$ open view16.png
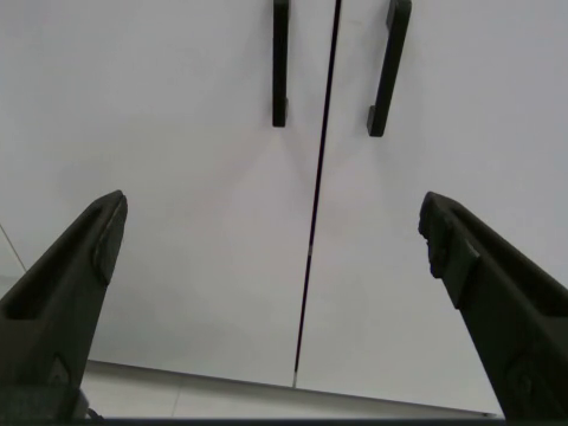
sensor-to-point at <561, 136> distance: 0.33 m
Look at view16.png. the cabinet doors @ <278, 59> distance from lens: 0.29 m
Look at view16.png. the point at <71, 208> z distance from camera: 0.43 m
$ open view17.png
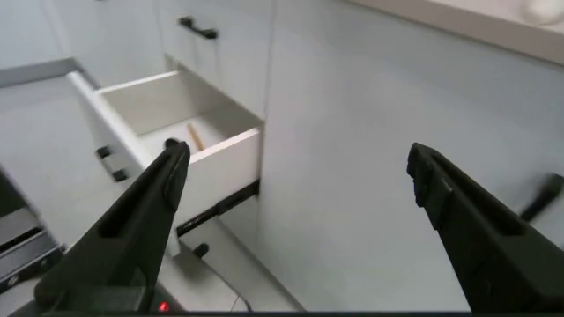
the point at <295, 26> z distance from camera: 0.35 m
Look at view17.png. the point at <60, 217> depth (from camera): 0.92 m
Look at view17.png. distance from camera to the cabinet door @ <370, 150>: 0.36 m
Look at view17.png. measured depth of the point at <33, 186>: 1.00 m
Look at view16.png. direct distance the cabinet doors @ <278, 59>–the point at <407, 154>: 0.14 m
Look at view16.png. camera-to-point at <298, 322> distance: 0.50 m
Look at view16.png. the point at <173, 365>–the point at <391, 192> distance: 0.46 m
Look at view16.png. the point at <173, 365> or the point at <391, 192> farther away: The point at <173, 365>
